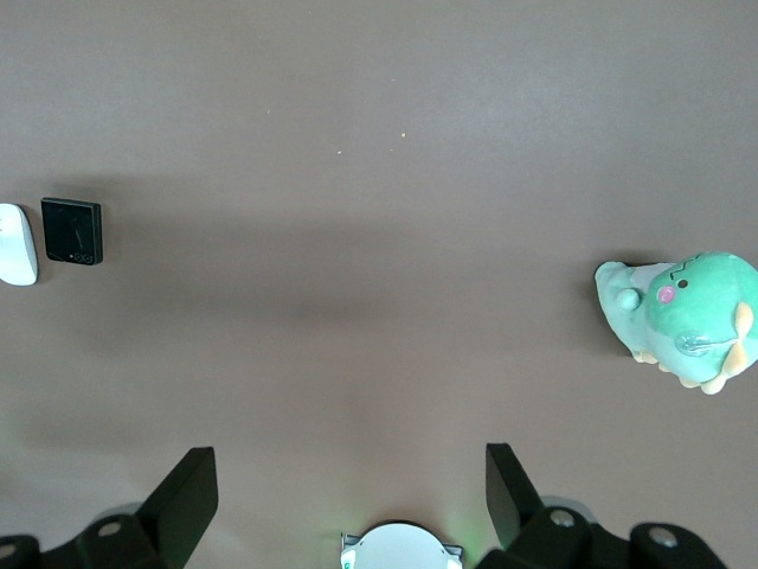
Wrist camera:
(1) The phone or the table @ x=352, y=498: which one is nearer the camera?
Solution: The phone.
(2) Determine the distance from the table to the phone @ x=72, y=230. In centimeters, please.
Solution: 55.1 cm.
(3) In this image, is the phone narrower than 10 cm?
Solution: Yep.
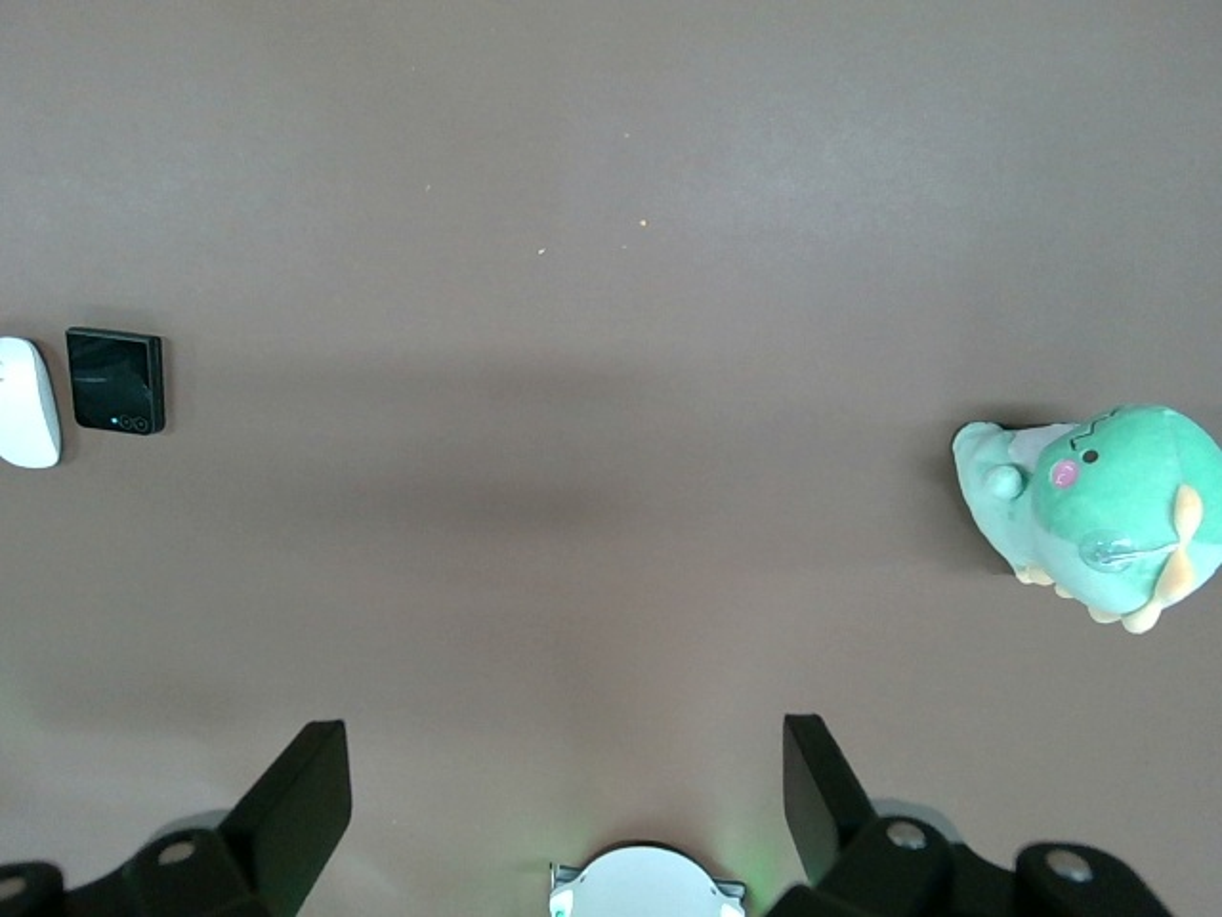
(4) Determine the distance from the mouse @ x=23, y=402 to the phone @ x=115, y=379. In centimeters, please.
Solution: 8.3 cm.
